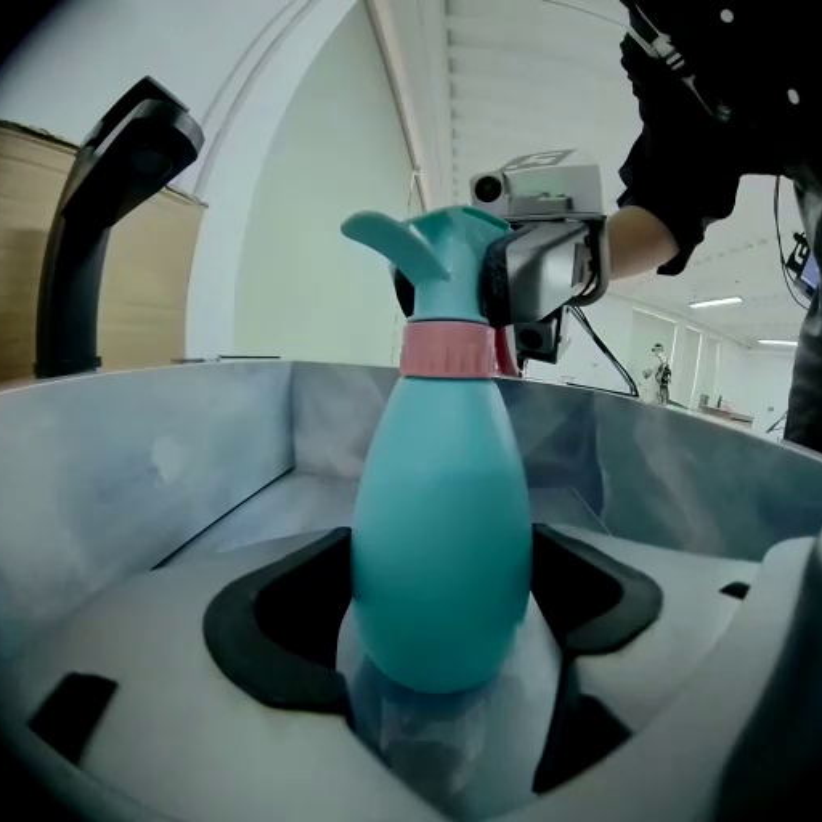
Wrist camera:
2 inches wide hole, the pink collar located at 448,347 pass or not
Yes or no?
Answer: yes
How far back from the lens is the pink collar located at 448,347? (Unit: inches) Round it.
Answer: 3 inches
